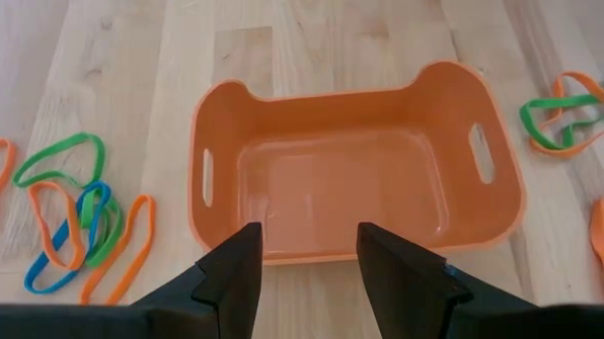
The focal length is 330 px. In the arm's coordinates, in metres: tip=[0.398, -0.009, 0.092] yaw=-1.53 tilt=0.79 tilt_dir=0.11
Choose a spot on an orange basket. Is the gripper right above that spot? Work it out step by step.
Orange basket: at (312, 165)
Going straight down, the gripper lands at: (310, 284)
Error right in the image ≈ 0.004 m
Error up in the image ≈ 0.075 m
Image right, in the arm's axes = (cos(yaw), sin(yaw)) = (cos(-1.53), sin(-1.53)) = (0.041, -0.999)
Image up, in the arm's axes = (-sin(yaw), cos(yaw)) = (0.999, 0.041)
Move = error right · image right + error up · image up = 0.004 · (0.041, -0.999) + 0.075 · (0.999, 0.041) = (0.075, -0.001) m
New position = tip + move = (0.398, -0.009) + (0.075, -0.001) = (0.473, -0.010) m
Length of the move = √(0.075² + (-0.001)²) = 0.075 m
Lined up (within 0.02 m)? 0.075 ≥ 0.02, so no
